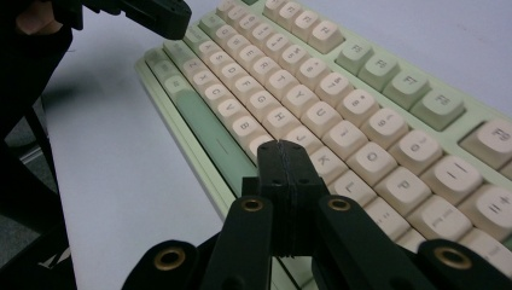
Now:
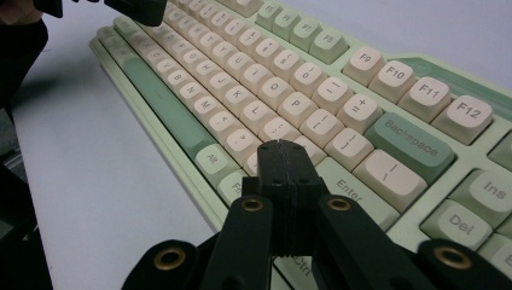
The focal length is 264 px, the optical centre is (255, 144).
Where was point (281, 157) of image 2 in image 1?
on the gripper
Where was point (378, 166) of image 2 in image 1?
out of view
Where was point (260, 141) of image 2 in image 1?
hidden
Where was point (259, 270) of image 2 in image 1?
on the gripper
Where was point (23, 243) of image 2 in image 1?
[51, 269]
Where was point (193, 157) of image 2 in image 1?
hidden
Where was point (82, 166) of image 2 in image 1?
[126, 215]
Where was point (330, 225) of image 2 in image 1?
on the gripper
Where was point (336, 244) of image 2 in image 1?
on the gripper
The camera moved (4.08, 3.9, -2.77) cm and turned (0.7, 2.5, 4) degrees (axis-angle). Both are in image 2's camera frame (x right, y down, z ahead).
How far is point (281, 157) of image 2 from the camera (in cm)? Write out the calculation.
Match in image 1: it moves with the camera, so can't triangulate
Depth ≈ 8.7 cm
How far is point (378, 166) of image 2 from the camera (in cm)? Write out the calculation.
Match in image 1: out of view, so can't triangulate
Depth ≈ 12.0 cm
